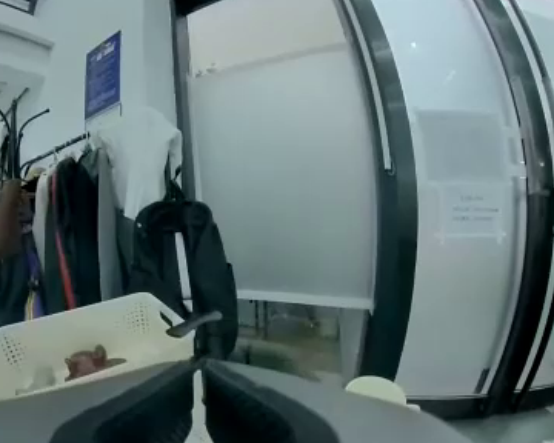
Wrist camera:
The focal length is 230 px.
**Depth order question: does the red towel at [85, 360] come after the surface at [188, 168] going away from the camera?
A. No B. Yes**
A. No

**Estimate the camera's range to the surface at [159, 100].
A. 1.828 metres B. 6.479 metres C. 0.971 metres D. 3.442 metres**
C. 0.971 metres

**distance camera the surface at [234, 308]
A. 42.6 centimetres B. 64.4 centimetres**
B. 64.4 centimetres

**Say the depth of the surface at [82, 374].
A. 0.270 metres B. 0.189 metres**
A. 0.270 metres

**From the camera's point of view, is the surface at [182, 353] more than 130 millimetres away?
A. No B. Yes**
B. Yes

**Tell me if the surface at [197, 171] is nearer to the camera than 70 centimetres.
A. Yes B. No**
B. No

